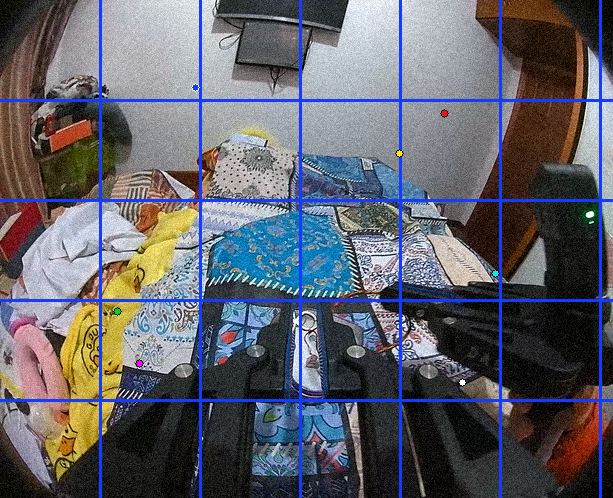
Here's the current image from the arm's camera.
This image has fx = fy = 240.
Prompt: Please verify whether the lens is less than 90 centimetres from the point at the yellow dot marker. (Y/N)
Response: N

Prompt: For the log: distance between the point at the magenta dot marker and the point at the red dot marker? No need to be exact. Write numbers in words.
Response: two hundred ten centimetres

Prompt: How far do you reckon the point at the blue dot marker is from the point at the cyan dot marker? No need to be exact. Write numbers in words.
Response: one hundred sixty-seven centimetres

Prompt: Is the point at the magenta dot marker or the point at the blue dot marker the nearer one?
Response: the point at the magenta dot marker

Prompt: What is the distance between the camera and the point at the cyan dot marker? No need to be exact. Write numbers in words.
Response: forty-three centimetres

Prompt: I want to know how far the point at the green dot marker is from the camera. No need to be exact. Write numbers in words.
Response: thirty-two centimetres

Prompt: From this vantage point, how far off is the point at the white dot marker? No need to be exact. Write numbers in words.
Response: seventeen centimetres

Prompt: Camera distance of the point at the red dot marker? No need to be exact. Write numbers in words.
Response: one hundred thirty-nine centimetres

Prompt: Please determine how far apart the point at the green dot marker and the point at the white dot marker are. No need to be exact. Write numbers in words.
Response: fifty-four centimetres

